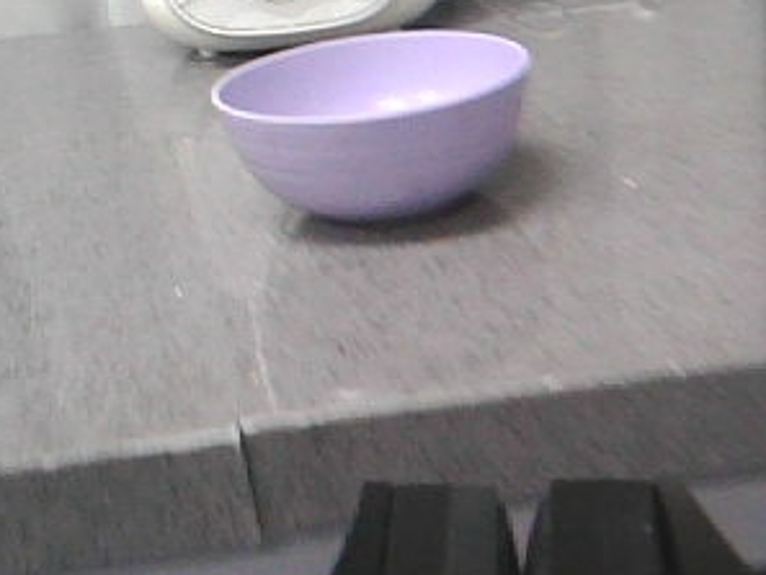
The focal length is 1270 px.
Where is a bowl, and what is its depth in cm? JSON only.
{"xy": [362, 127], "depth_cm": 47.4}
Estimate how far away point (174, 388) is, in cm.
41.6
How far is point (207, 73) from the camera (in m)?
0.811
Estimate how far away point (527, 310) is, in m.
0.442
